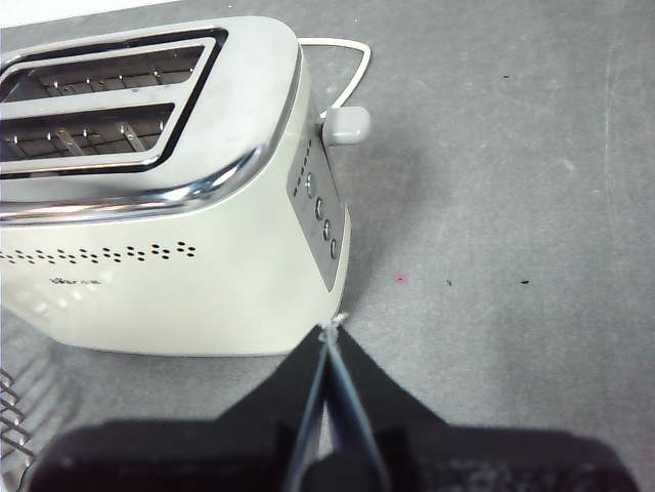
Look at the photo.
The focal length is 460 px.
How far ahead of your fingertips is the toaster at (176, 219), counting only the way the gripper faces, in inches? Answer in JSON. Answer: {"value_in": 3.2}
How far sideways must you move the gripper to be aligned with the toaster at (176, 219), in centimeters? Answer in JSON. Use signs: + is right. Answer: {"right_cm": -7.1}
